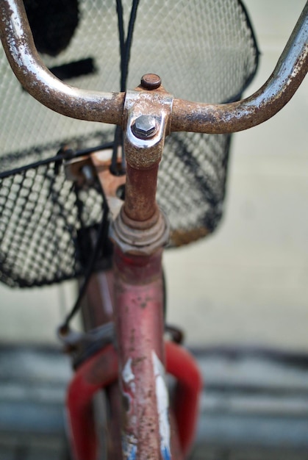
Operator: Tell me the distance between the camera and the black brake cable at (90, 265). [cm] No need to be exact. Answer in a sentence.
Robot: The black brake cable at (90, 265) lies at roughly 75 centimetres from the camera.
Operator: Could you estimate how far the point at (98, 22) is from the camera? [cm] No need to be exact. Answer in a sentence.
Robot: The estimated depth of the point at (98, 22) from the camera is 85 centimetres.
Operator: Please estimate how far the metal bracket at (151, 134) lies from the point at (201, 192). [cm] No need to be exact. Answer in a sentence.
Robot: As the crow flies, the metal bracket at (151, 134) to the point at (201, 192) is 31 centimetres.
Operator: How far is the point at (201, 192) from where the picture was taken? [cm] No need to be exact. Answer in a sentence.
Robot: The range from the camera to the point at (201, 192) is 86 centimetres.
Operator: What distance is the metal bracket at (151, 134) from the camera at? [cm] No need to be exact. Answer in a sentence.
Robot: The metal bracket at (151, 134) is at a depth of 55 centimetres.
